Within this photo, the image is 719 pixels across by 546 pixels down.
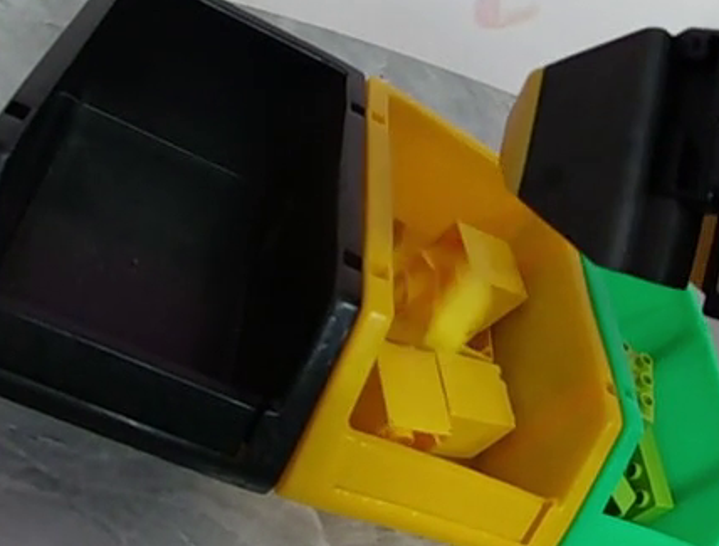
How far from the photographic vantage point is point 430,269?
0.31m

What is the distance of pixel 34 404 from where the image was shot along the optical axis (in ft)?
0.61

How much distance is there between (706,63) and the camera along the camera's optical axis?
146 millimetres

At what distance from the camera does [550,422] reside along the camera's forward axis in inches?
11.08

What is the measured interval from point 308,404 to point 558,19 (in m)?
0.49

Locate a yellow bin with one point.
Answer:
(420,483)

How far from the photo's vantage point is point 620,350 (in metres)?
0.29

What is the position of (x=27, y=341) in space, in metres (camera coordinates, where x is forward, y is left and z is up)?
(0.183, 0.093, -0.019)

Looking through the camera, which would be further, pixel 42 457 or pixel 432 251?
pixel 432 251

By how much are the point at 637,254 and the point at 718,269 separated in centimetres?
2.2

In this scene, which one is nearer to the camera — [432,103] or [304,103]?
[304,103]

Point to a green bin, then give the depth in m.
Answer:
(706, 441), 0.335 m

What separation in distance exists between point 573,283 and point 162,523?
0.655 ft

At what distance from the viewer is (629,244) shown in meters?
0.15

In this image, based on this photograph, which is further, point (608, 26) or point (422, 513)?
point (608, 26)

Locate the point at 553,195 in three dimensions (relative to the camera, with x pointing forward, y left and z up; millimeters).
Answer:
(170, -48, 19)

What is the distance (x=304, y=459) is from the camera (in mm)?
213

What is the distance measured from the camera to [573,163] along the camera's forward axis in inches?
6.53

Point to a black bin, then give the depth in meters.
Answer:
[143,256], 0.276 meters

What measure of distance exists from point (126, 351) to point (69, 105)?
0.438ft
